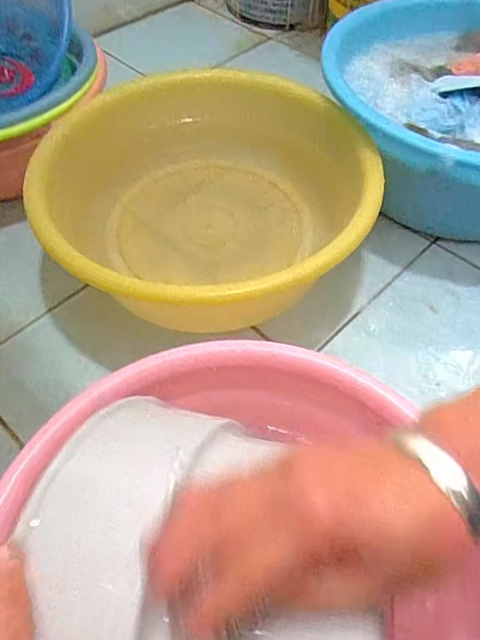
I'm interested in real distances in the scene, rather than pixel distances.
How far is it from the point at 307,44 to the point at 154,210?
2.255 ft

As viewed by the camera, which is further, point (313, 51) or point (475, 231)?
point (313, 51)

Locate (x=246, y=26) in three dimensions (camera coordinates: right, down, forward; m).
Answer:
(0.014, -0.677, 1.181)

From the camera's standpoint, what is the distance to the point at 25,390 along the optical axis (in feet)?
2.02

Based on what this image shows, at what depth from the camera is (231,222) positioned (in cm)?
72.0

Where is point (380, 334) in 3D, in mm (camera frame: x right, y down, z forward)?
(182, 19, 664)

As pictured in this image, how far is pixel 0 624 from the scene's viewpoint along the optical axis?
9.30 inches

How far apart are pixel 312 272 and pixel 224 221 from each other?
0.23 metres

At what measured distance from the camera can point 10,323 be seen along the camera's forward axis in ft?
2.20

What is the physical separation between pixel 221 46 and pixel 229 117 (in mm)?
619

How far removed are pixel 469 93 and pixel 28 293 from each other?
666 mm

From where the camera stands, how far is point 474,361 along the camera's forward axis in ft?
2.08

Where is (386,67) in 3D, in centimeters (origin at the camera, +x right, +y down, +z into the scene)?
(21.8, -37.7, 76.6)

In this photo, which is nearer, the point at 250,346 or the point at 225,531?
the point at 225,531

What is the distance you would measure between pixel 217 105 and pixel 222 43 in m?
0.61

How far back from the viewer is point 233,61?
3.887 ft

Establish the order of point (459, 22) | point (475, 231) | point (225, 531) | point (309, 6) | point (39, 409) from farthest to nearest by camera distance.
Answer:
point (309, 6), point (459, 22), point (475, 231), point (39, 409), point (225, 531)

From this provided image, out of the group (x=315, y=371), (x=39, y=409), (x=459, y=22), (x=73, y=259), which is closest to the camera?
(x=315, y=371)

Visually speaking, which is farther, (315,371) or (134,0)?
(134,0)

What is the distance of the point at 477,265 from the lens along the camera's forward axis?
2.391ft

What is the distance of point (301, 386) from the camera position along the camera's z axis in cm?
49.4

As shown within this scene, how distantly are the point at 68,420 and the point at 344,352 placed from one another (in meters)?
0.34

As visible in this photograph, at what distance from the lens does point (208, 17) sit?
3.931 feet
